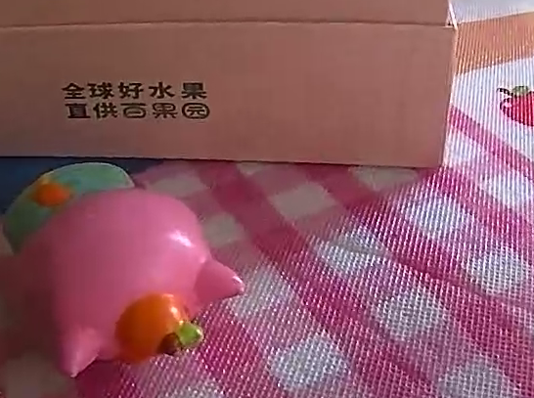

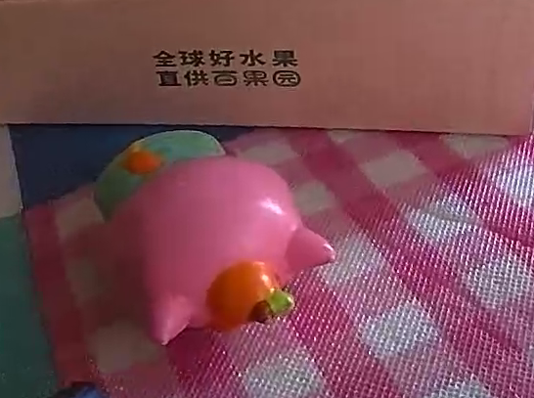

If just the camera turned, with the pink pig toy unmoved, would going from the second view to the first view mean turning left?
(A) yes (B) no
(B)
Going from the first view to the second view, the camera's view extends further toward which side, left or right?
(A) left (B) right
(A)
